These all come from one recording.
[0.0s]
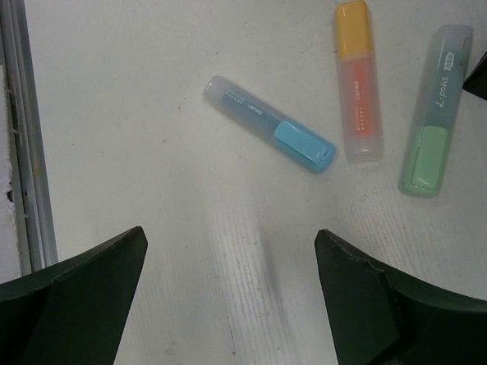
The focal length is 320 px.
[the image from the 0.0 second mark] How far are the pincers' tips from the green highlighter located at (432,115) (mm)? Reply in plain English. Straight-line range from the fingertips to the green highlighter located at (432,115): 163 millimetres.
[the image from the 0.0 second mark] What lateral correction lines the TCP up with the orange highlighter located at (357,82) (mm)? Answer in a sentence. Measured left/right from the fingertips, the orange highlighter located at (357,82) sits 86 millimetres to the right.
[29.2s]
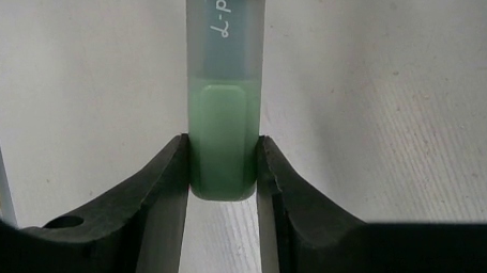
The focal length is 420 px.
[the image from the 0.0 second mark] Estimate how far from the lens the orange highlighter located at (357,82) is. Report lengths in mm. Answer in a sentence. From where the picture was taken, the orange highlighter located at (357,82) is about 226 millimetres away.
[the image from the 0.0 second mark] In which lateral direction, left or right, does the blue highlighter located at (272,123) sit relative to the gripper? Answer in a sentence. With respect to the fingers, the blue highlighter located at (272,123) is located on the right.
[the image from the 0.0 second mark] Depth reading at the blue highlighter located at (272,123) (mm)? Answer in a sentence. The z-distance from the camera to the blue highlighter located at (272,123) is 242 millimetres.
